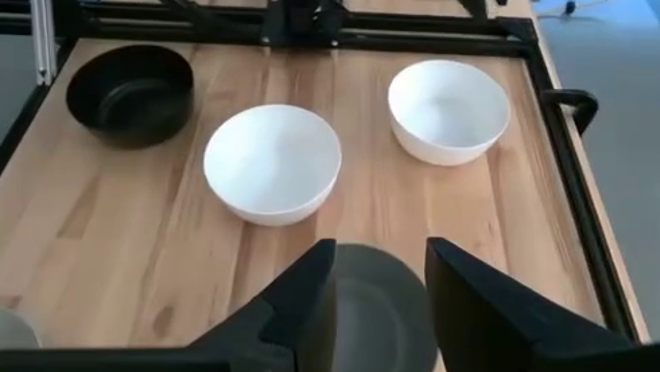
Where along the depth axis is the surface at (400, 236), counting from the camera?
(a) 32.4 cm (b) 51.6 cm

(b) 51.6 cm

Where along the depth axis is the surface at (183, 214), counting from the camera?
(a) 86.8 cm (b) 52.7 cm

(b) 52.7 cm

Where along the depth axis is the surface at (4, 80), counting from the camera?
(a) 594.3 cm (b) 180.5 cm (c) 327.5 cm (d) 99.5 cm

(b) 180.5 cm

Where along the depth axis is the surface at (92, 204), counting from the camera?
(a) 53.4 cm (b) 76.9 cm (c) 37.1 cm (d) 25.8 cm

(a) 53.4 cm

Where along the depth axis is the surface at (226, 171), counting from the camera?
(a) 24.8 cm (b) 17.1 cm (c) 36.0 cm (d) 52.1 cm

(d) 52.1 cm

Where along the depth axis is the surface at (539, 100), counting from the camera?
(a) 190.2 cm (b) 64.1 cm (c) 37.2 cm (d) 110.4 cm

(b) 64.1 cm

